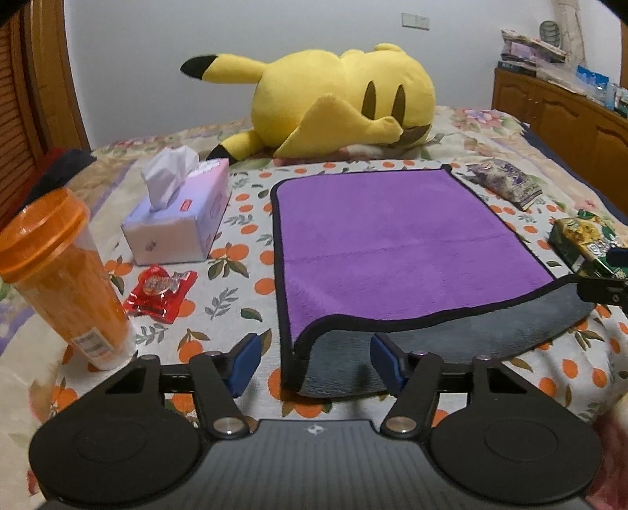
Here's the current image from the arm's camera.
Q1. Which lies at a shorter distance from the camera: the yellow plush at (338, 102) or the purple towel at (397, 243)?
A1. purple towel

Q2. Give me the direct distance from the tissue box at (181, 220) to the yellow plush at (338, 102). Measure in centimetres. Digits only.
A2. 31.7

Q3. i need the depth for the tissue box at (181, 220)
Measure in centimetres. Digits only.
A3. 26.0

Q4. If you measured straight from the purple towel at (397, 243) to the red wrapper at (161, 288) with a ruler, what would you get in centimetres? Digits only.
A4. 24.0

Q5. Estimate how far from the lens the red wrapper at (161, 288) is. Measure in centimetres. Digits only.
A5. 24.5

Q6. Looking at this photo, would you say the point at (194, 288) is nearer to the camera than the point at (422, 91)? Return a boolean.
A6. True

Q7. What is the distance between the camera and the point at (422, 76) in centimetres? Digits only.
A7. 47.6

